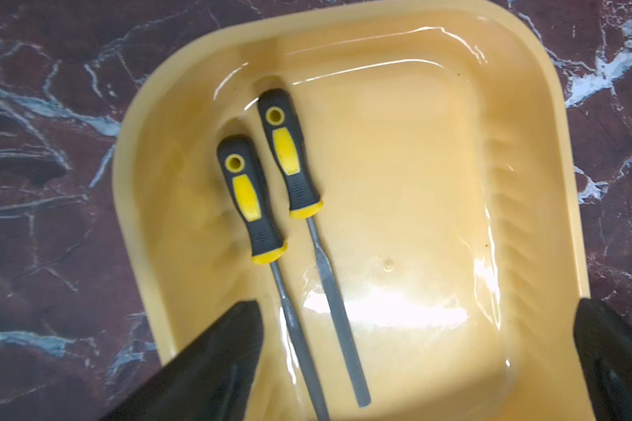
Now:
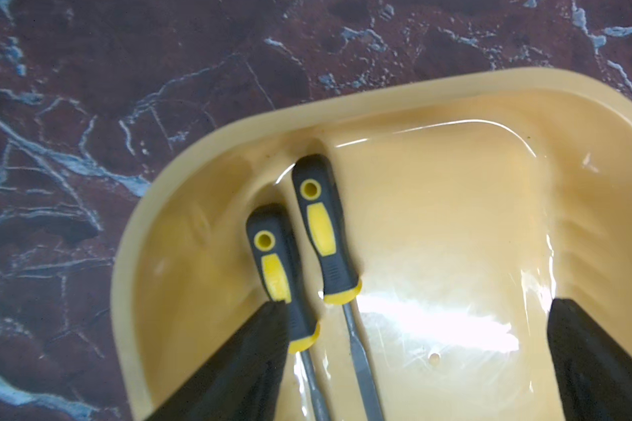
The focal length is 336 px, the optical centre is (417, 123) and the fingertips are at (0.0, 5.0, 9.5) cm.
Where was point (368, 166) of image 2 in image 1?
[324, 101]
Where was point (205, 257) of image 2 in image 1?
[181, 179]
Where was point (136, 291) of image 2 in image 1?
[136, 193]
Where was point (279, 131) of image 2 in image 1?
[244, 46]
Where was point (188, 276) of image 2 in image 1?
[169, 193]
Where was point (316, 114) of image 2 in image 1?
[274, 29]
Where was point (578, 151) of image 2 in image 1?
[494, 80]
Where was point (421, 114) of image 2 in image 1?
[367, 49]
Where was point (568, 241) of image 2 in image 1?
[493, 159]
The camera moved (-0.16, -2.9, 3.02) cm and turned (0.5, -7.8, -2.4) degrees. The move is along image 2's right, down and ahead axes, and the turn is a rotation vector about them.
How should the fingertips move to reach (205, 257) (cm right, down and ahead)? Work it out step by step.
In image 1: (181, 179)
Lens distortion: small
With the camera's turn undone = (181, 179) rotated by (-0.5, 7.8, 2.4) degrees = (241, 169)
Shift in y = 169 - 257 = -88 px
Pixels from centre = 169 - 123 = 46 px
Depth = (focal length * move down - pixels from centre * move ahead) / shift = (336 * (-2.9) - 46 * 3.02) / (-88) = (-974.4 - 138.92) / (-88) = -1113.32 / (-88) = 12.7 cm
Right of the camera ~ -8.1 cm
Down from the camera ~ 4.7 cm
Offset = (right, down, depth) - fingertips = (-8.1, 4.7, 12.7) - (0.0, 5.0, 9.5) = (-8.1, -0.3, 3.2) cm
Is that point where the fingertips would close? no
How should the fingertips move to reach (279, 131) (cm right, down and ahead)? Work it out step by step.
In image 1: (244, 46)
Lens distortion: small, but non-square pixels can throw off triangulation
Depth ~ 8.8 cm
Right of the camera = (x - centre x) * depth / focal length = (279 - 417) * 8.8 / 336 = -3.6 cm
Down from the camera = (y - centre y) * depth / focal length = (131 - 123) * 8.8 / 336 = 0.2 cm
Offset = (right, down, depth) - fingertips = (-3.6, 0.2, 8.8) - (0.0, 5.0, 9.5) = (-3.6, -4.8, -0.7) cm
Is that point where the fingertips would close? no
